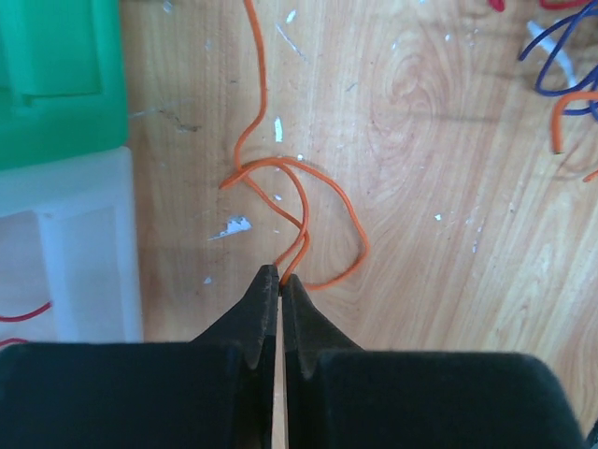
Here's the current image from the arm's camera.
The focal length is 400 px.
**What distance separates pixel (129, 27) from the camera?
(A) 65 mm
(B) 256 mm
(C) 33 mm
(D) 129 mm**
D

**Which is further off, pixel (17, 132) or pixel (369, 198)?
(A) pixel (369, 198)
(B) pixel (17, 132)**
A

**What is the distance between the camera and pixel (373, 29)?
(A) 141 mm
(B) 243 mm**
A

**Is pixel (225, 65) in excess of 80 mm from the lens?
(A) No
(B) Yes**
B

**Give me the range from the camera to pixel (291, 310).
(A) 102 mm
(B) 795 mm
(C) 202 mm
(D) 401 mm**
A

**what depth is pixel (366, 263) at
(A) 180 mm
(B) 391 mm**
A

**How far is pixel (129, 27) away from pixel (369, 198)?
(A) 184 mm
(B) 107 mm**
B

